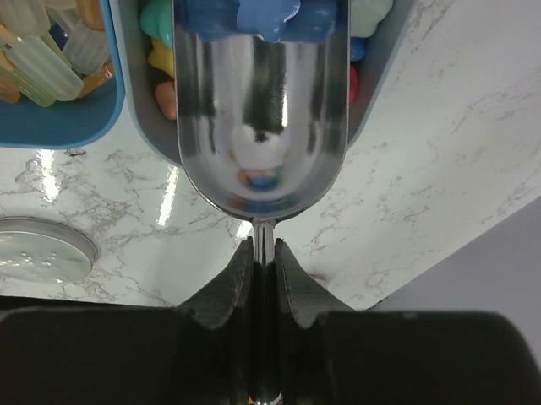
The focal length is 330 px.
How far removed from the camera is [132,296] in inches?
14.20

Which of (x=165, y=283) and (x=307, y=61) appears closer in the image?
(x=307, y=61)

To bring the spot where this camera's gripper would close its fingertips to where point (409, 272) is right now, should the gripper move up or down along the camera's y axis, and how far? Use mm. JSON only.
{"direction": "down", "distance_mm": 59}

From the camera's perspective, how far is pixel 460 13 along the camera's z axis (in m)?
0.157

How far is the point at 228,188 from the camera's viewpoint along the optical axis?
12.5 cm

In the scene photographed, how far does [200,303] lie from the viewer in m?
0.078

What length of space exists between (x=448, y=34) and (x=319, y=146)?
0.105 meters

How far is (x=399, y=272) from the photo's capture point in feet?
1.220

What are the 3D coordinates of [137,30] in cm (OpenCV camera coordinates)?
(-5.0, -6.6, 12.4)

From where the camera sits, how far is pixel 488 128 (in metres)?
0.216

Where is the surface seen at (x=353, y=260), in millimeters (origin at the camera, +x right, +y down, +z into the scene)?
(87, 59, 340)

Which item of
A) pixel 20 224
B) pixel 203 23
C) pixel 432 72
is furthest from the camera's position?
pixel 20 224

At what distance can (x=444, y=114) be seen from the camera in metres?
0.204

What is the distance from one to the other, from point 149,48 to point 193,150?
55 millimetres

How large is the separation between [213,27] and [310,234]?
8.35 inches

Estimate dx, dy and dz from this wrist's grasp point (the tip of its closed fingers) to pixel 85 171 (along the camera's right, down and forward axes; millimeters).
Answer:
(-118, -41, 65)

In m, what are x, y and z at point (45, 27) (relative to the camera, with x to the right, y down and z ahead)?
(-0.087, -0.068, 0.126)

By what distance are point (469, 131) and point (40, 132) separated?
245mm

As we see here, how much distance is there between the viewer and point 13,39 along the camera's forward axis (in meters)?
0.128

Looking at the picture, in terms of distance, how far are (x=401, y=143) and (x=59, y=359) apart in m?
0.224

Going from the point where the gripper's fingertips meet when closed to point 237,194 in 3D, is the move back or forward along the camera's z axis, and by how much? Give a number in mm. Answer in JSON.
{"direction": "back", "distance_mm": 24}

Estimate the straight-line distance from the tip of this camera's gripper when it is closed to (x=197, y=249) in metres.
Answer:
0.162

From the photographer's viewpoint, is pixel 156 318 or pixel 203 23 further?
pixel 203 23

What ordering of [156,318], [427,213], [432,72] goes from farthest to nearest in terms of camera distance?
[427,213]
[432,72]
[156,318]

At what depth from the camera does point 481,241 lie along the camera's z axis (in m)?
0.392

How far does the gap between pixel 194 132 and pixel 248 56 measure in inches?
1.28

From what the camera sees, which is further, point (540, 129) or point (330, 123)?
point (540, 129)
